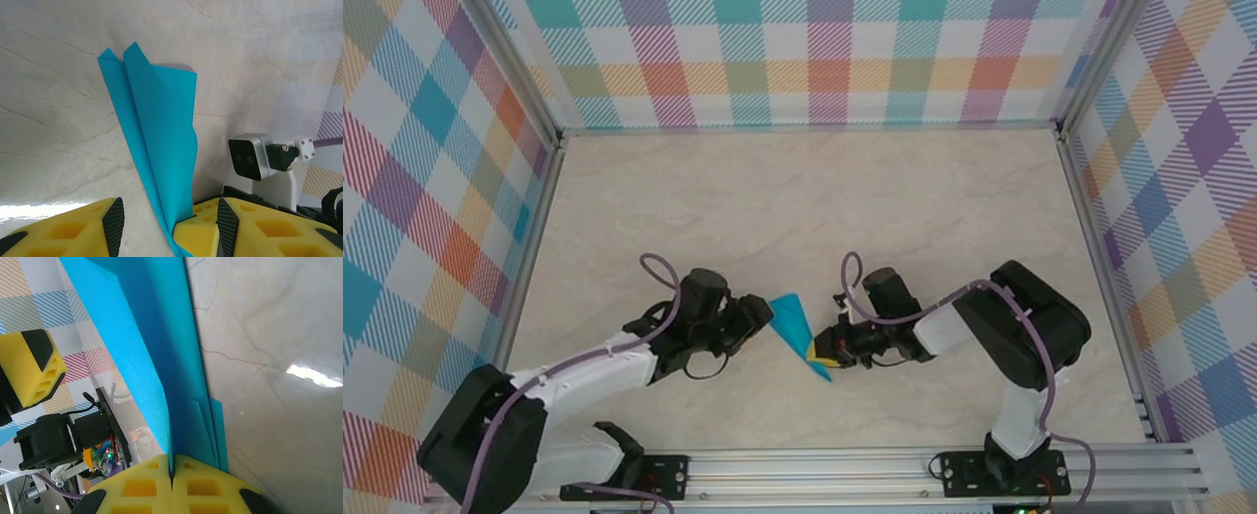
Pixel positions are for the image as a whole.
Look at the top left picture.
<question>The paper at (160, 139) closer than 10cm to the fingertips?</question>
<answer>yes</answer>
